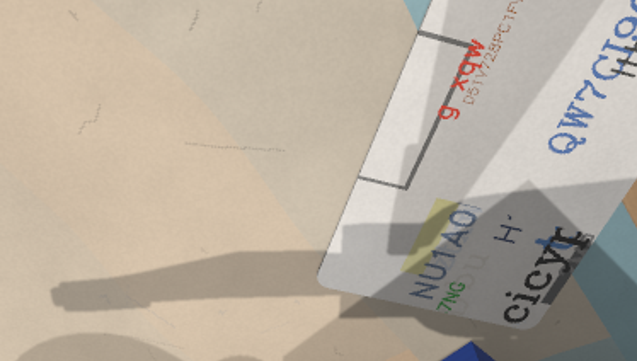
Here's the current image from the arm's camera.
The camera's distance to the card at (532, 103) comes out to 14 centimeters.
The vector from the spot at (407, 208) to the card at (532, 103) has a length of 3 centimeters.
The image puts the spot at (406, 92) at a depth of 14 centimeters.
Straight-line distance, the spot at (406, 92) to the spot at (448, 206): 3 centimeters.
The vector from the spot at (9, 324) to the spot at (9, 148) has a length of 5 centimeters.
Looking through the camera, the spot at (9, 148) is about 14 centimeters away.
